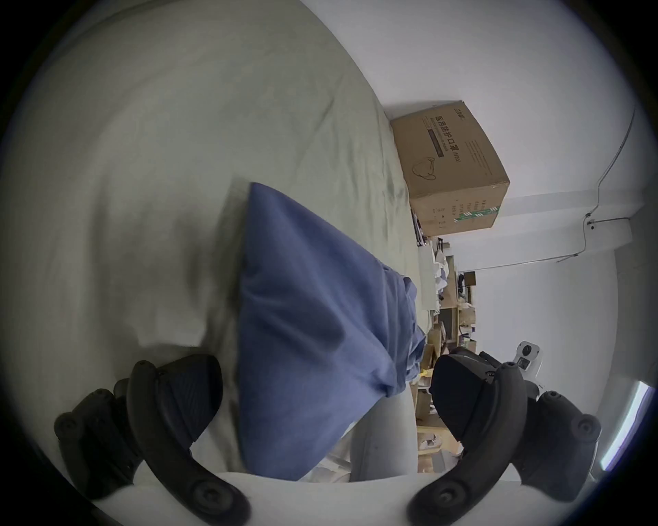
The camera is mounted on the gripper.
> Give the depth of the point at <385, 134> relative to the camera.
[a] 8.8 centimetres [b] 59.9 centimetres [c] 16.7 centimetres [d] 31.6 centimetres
[b] 59.9 centimetres
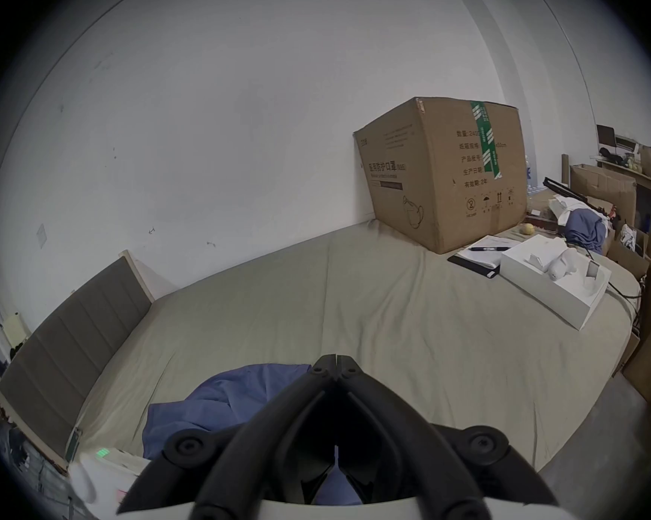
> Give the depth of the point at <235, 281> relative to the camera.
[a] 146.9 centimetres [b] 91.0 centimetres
[b] 91.0 centimetres
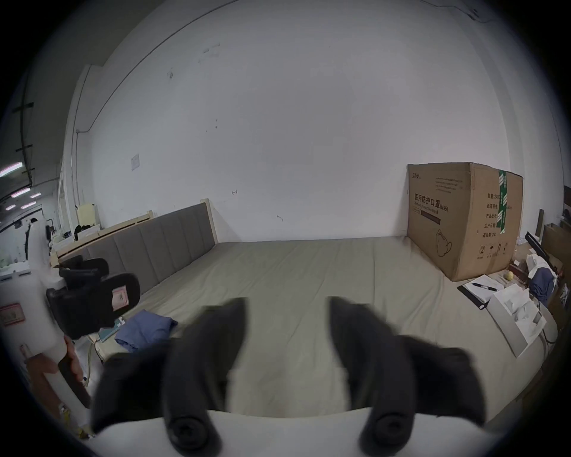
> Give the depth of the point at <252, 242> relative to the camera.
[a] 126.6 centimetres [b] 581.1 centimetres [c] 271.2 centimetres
[a] 126.6 centimetres
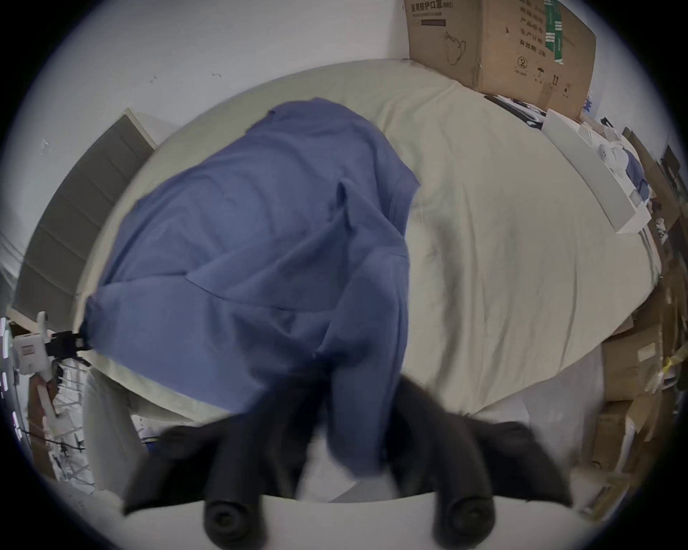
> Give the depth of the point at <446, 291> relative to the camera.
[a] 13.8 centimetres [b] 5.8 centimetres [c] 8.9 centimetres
[a] 13.8 centimetres
